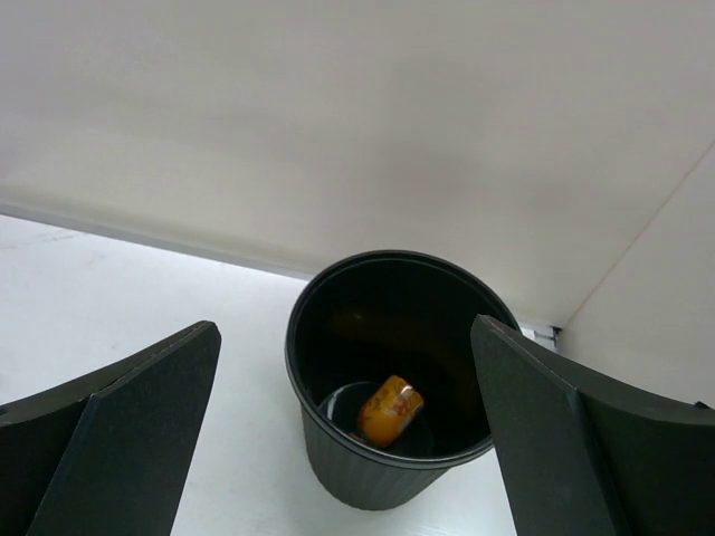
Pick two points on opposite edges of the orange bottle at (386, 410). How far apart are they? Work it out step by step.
Actual span ≈ 6.0 cm
Endpoints: (371, 396), (404, 428)
Apparent span = sqrt((404 - 371)^2 + (428 - 396)^2) = 46 px
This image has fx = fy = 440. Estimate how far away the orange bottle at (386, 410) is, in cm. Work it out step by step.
Distance = focal length * actual span / apparent span = 440 * 6.0 / 46 = 57.4 cm
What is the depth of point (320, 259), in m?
0.82
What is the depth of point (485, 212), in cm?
67.1
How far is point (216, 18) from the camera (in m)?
0.54
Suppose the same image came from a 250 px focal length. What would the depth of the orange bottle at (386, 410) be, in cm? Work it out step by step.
Distance = focal length * actual span / apparent span = 250 * 6.0 / 46 = 32.6 cm
